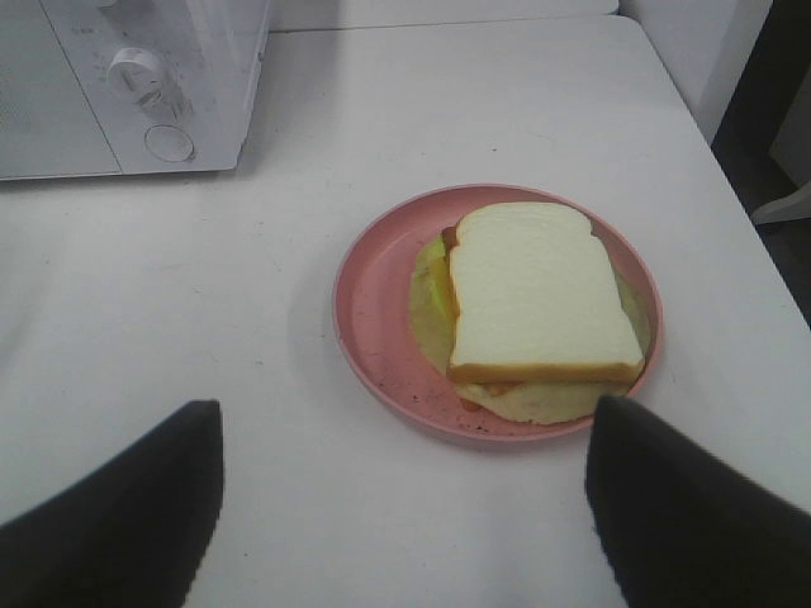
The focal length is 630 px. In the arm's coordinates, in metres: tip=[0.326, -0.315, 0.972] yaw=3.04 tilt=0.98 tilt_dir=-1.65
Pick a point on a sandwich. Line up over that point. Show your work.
Sandwich: at (544, 305)
Spot straight below the gripper: below the image
Offset right in the image ≈ 0.081 m
Offset up in the image ≈ 0.159 m
Image right, in the arm's axes = (cos(yaw), sin(yaw)) = (cos(3.04), sin(3.04)) = (-0.995, 0.101)
Image up, in the arm's axes = (-sin(yaw), cos(yaw)) = (-0.101, -0.995)
Move = offset right · image right + offset up · image up = 0.081 · (-0.995, 0.101) + 0.159 · (-0.101, -0.995) = (-0.097, -0.150) m
Target = tip + move = (0.326, -0.315) + (-0.097, -0.150) = (0.229, -0.465) m
Distance to move = √((-0.097)² + (-0.150)²) = 0.179 m
Lined up to begin with (within 0.02 m)? 0.179 ≥ 0.02, so no
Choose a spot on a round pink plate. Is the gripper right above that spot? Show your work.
Round pink plate: at (374, 318)
Spot straight below the gripper: below the image
Offset right in the image ≈ -0.022 m
Offset up in the image ≈ 0.182 m
Image right, in the arm's axes = (cos(yaw), sin(yaw)) = (cos(3.04), sin(3.04)) = (-0.995, 0.101)
Image up, in the arm's axes = (-sin(yaw), cos(yaw)) = (-0.101, -0.995)
Move = offset right · image right + offset up · image up = -0.022 · (-0.995, 0.101) + 0.182 · (-0.101, -0.995) = (0.004, -0.183) m
Target = tip + move = (0.326, -0.315) + (0.004, -0.183) = (0.330, -0.498) m
Distance to move = √(0.004² + (-0.183)²) = 0.183 m
Lined up (within 0.02 m)? 0.183 ≥ 0.02, so no
